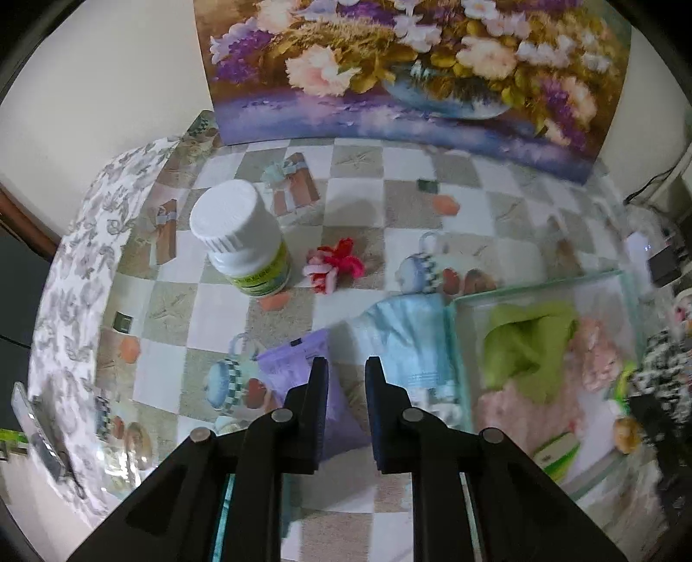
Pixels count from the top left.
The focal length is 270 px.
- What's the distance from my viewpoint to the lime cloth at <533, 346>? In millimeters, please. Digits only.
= 168
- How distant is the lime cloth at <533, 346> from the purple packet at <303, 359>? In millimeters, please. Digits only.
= 186
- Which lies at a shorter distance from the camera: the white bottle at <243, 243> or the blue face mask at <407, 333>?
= white bottle
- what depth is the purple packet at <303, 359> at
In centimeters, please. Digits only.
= 21
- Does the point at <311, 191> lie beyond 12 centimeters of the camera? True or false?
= true
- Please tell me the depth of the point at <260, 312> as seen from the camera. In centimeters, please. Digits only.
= 23
